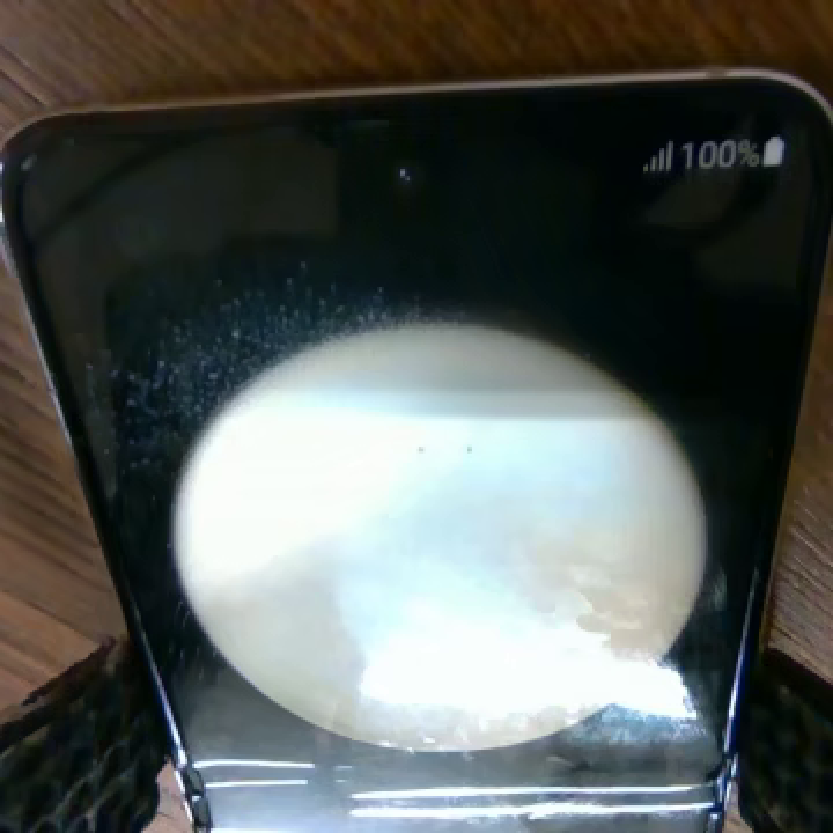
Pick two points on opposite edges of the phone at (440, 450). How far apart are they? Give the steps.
Actual size ≈ 7.6 cm
Edge pixels: (75, 450), (790, 450)
Size in pixels = 790 − 75 = 715 px
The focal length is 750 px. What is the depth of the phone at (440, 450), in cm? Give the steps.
Depth = focal length × actual size ÷ size in pixels = 750 × 7.6 ÷ 715 = 8.0 cm
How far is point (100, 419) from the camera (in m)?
0.08
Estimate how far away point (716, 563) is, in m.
0.08
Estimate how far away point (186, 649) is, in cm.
8.9
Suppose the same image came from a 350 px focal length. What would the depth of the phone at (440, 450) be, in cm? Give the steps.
Depth = focal length × actual size ÷ size in pixels = 350 × 7.6 ÷ 715 = 3.7 cm
